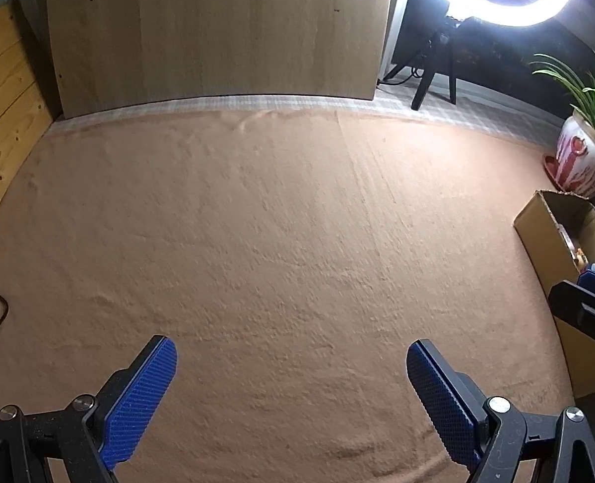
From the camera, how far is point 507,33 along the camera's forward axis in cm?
47.6

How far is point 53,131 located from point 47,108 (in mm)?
68

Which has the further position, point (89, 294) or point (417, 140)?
point (417, 140)

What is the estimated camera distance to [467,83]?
589 millimetres

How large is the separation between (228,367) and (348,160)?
27.6cm

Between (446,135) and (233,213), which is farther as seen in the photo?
(446,135)

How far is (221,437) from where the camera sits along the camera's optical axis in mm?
182

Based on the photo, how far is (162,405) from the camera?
0.189 metres

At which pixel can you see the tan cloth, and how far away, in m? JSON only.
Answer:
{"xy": [271, 261], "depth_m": 0.273}

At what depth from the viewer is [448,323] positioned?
25.2 cm

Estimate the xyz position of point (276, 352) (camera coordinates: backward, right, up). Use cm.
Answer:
(-22.5, -1.6, -8.6)

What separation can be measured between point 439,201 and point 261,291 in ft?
0.796

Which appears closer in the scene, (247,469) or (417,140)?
(247,469)

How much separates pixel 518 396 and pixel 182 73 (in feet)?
1.987

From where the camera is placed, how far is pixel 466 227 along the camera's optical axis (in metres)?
0.326

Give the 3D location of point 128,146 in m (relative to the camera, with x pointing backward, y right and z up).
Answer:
(-0.354, -0.228, 0.132)

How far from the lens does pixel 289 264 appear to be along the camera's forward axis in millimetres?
273

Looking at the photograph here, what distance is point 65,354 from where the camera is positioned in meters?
0.195
